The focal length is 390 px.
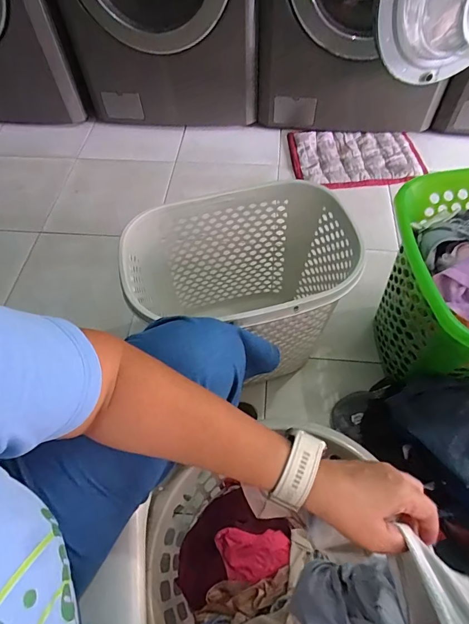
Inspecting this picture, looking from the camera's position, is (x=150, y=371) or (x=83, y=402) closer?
(x=83, y=402)

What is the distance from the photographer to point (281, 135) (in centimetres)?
156.1

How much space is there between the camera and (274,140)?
1.55 metres

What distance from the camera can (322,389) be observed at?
3.282 feet

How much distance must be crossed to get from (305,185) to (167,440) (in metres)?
0.63

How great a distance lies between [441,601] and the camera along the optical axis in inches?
12.00

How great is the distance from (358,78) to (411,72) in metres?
0.31

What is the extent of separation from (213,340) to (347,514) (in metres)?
0.22

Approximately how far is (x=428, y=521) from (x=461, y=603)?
0.07 metres

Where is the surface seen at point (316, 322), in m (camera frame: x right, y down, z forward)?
(0.163, 0.021, 0.769)

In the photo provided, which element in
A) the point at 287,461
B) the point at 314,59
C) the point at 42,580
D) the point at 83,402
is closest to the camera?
the point at 42,580

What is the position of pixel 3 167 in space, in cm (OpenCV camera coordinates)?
(-91.4, -57.1, 152.2)

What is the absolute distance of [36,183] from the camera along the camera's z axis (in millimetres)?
1500

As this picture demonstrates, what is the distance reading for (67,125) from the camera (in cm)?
158.8

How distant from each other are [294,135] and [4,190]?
1.17 meters

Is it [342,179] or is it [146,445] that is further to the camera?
[342,179]

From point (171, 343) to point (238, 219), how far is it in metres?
0.52

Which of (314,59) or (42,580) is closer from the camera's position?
(42,580)

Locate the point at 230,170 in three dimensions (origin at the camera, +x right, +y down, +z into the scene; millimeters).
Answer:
(-16, -557, 1513)

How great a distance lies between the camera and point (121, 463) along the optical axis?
0.39 metres

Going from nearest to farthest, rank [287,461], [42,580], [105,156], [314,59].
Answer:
[42,580] → [287,461] → [314,59] → [105,156]

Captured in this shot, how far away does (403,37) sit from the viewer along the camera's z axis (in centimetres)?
106.3

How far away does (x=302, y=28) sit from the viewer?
4.247 ft
